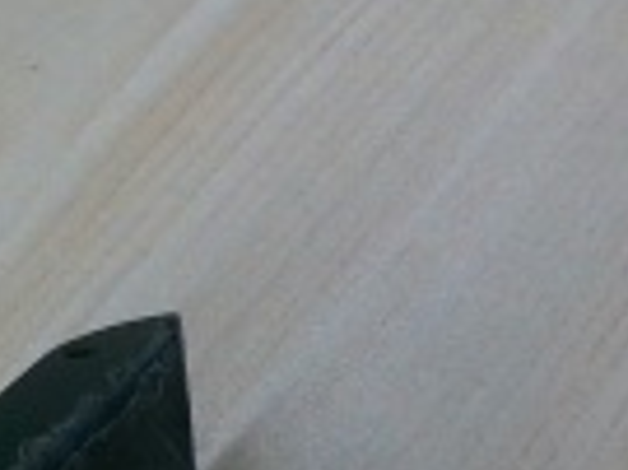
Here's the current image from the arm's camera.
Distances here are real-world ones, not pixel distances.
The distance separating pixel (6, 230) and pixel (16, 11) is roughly 3.6 centimeters.
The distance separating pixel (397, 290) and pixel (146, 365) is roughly 4.0 centimeters.
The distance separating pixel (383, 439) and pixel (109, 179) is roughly 4.9 centimeters.
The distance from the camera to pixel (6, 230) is 13.0 centimeters.
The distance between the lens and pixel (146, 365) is 8.4 centimeters.
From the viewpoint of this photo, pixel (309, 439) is 10.9 centimeters away.
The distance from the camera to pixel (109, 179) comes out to 13.1 centimeters.
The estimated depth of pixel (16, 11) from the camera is 14.9 centimeters.
